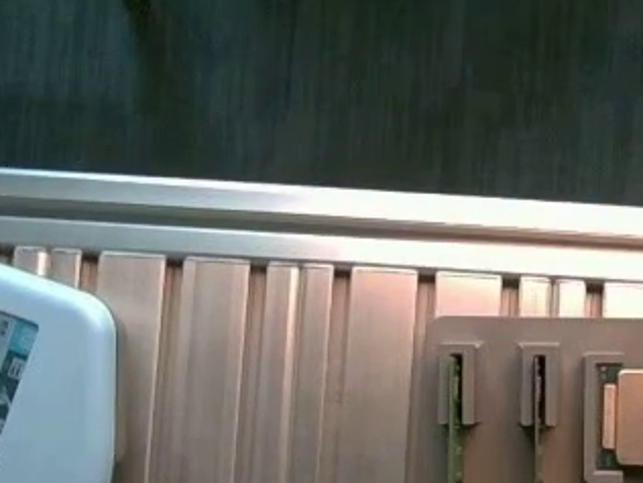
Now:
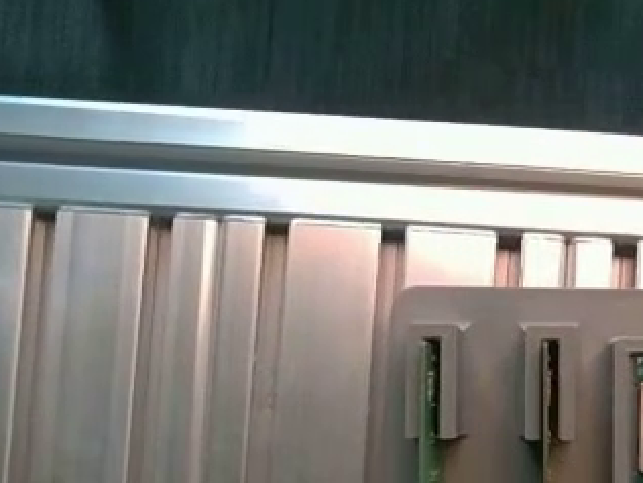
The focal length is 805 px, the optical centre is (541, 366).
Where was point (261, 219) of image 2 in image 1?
[331, 266]
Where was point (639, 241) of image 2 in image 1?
[605, 282]
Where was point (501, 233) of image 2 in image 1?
[505, 276]
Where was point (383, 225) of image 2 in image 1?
[419, 270]
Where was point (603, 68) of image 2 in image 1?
[595, 94]
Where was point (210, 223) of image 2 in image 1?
[294, 269]
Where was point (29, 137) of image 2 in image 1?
[163, 207]
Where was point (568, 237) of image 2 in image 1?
[553, 279]
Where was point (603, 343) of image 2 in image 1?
[577, 356]
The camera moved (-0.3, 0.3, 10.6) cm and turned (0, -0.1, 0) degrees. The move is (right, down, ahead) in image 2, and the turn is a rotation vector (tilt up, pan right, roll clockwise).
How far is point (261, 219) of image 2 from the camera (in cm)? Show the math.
In image 1: (331, 266)
Lens distortion: small
Without the rotation = (331, 266) rotated by (0, 0.1, 0) degrees = (332, 266)
Shift in x = 332 − 261 = 71 px
Pixels from centre = 332 − 541 = -209 px
Depth = (focal length × move right − pixels from centre × move ahead) / shift = (805 × (-0.3) − (-209) × 10.6) / 71 = (-241.5 − (-2215.4)) / 71 = 1973.9 / 71 = 27.8 cm
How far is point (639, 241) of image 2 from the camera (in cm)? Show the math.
In image 1: (605, 282)
Lens distortion: small
Without the rotation = (605, 282) rotated by (0, 0.1, 0) degrees = (606, 282)
Shift in y = 282 − 241 = 41 px
Pixels from centre = 282 − 366 = -84 px
Depth = (focal length × move down − pixels from centre × move ahead) / shift = (805 × 0.3 − (-84) × 10.6) / 41 = (241.5 − (-890.4)) / 41 = 1131.9 / 41 = 27.6 cm
